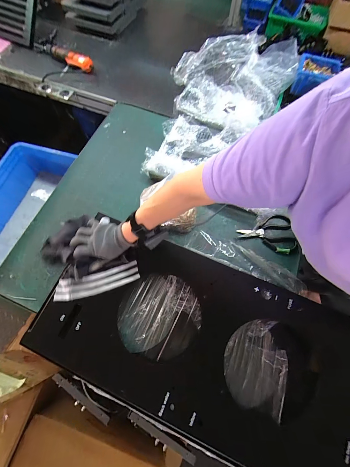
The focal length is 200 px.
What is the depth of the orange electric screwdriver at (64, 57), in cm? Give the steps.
Edge pixels: (34, 44), (93, 66)
Real span parallel to the image plane: about 27.6 cm
Span in pixels = sqrt((93 - 34)^2 + (66 - 44)^2) = 63 px
Depth = focal length * real span / span in pixels = 200 * 27.6 / 63 = 87.6 cm
